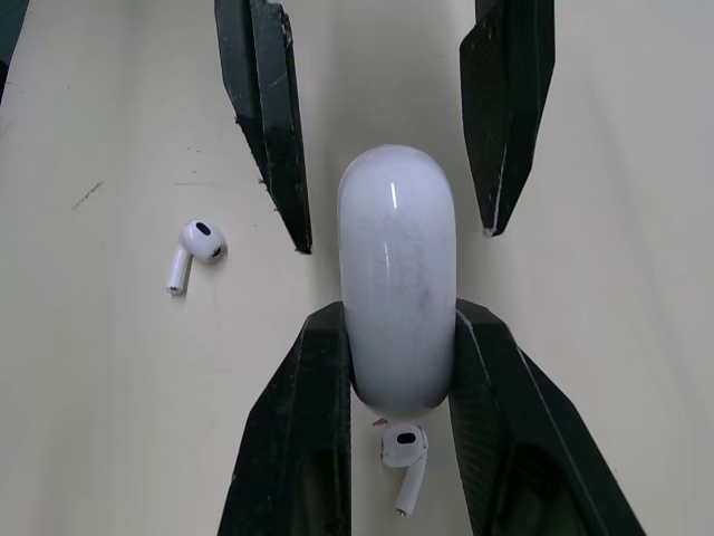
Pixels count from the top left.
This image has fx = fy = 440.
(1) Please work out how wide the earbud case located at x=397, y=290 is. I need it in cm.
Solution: roughly 2.1cm
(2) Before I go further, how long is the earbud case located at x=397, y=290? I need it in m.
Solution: Around 0.052m long.
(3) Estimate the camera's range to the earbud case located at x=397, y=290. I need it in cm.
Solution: About 7.5cm.
